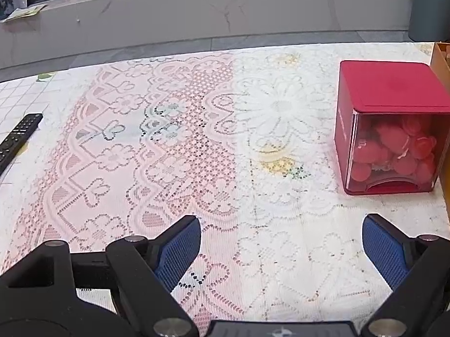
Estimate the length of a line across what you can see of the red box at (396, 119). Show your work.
Actual size ≈ 15.6 cm
Opposite edges: (394, 193), (398, 62)
Size in the image = √((398 - 394)² + (193 - 62)²) = 131 px
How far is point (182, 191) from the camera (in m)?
0.421
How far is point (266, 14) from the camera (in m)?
1.804
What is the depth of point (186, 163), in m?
0.462
